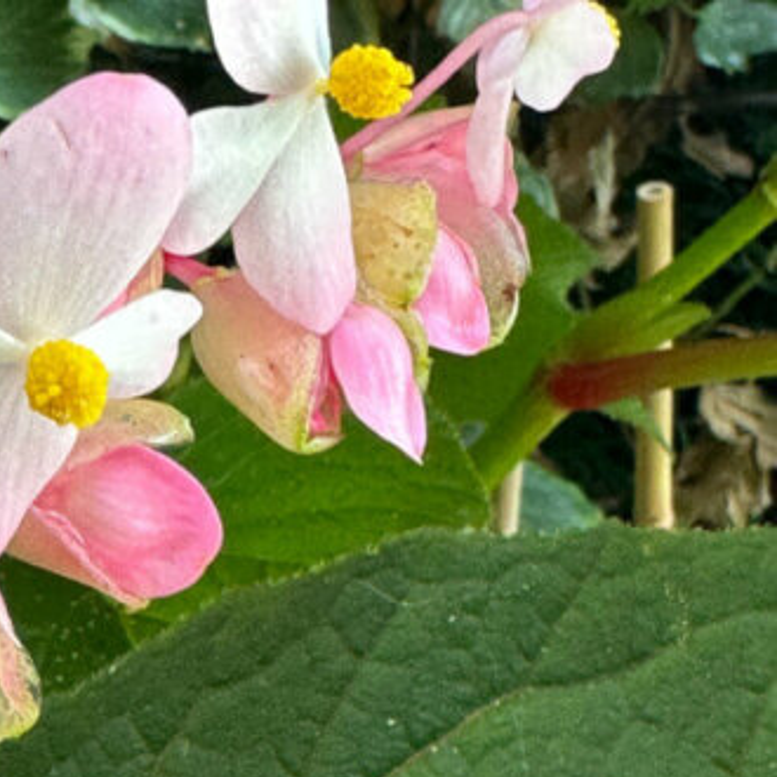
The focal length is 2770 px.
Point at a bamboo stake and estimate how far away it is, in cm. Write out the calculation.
Position in the image: (660, 401)
Edges: (655, 182), (655, 526)
Size in pixels = 526 - 182 = 344 px
Actual size ≈ 7.4 cm
Depth = focal length · actual size / size in pixels = 2770 · 7.4 / 344 = 59.6 cm
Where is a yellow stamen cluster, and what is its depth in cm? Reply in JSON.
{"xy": [368, 83], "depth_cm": 33.2}
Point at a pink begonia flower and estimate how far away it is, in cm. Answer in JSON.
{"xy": [22, 314], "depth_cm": 30.2}
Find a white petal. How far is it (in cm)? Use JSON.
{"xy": [71, 206], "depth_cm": 29.5}
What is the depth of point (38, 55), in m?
0.683
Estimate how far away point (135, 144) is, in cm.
29.4
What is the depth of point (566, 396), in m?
0.497
